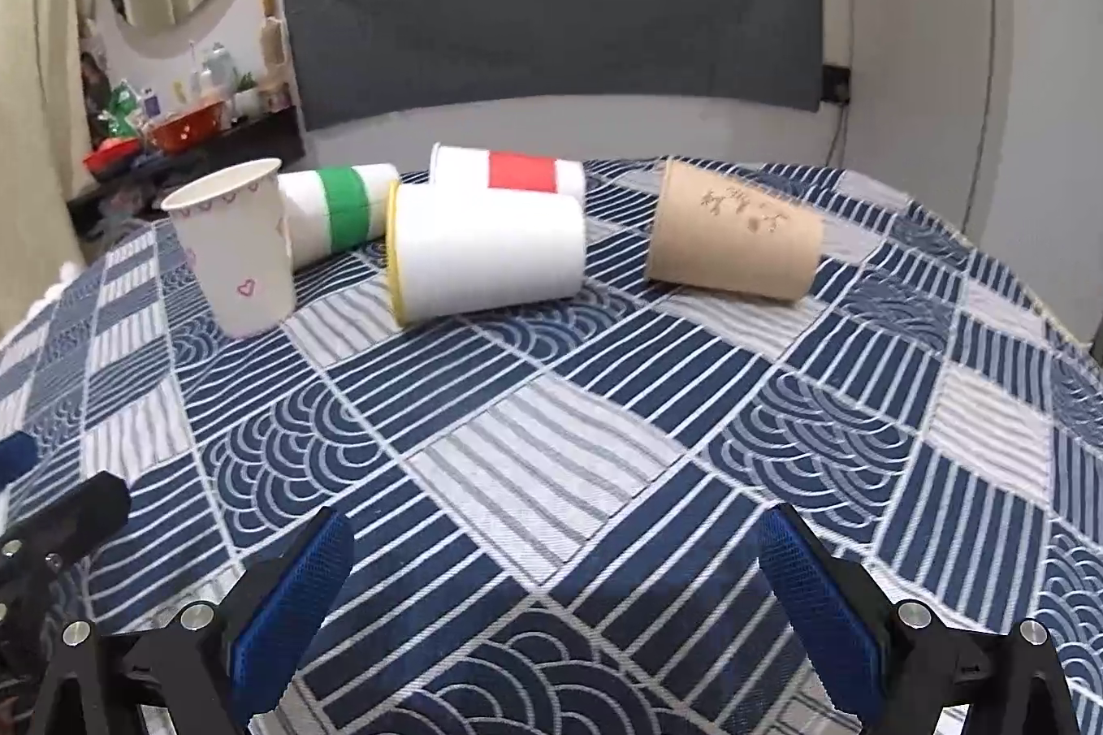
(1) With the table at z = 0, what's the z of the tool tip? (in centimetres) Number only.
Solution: 2.4
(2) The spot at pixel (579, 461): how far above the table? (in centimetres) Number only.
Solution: 0.0
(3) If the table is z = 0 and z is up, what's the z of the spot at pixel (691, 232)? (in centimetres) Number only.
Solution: 4.1
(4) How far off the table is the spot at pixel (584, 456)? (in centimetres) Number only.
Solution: 0.0
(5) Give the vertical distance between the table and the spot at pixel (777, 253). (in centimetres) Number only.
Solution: 3.4
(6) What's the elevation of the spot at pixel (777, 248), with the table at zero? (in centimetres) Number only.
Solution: 3.7
